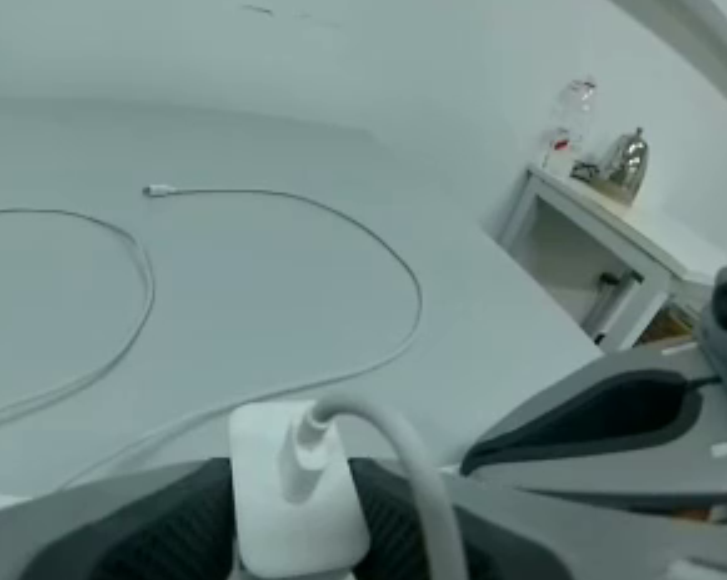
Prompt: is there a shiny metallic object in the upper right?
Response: Yes, there is.

Prompt: Check: the white charger at pixel <301, 511> nearer than 14 centimeters to camera? (Y/N)
Response: Y

Prompt: What is the distance between the camera and point <483, 453>? I need it in centimeters. Round it.
Response: Point <483, 453> sits 15 centimeters from the camera.

Prompt: What's the straight distance from point <301, 116> over to point <483, 453>? I need it in centimeters. Round it.
Response: Between point <301, 116> and point <483, 453>, the distance is 92 centimeters.

Prompt: Not the pixel distance, the real one: how far is point <161, 498> from the white charger at pixel <301, 511>? I need it in centimeters. Round it.
Response: The distance of point <161, 498> from the white charger at pixel <301, 511> is about 4 centimeters.

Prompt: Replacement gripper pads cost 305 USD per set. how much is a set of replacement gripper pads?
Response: 305 USD

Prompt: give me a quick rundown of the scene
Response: A gripper with dark pads is holding a white block with a cable plugged into it, over a pale table. Thin white cable curves across the tabletop. A white side table at the right has a clear bottle and a shiny metallic object on it.

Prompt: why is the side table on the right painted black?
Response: It isn't black, it's white.

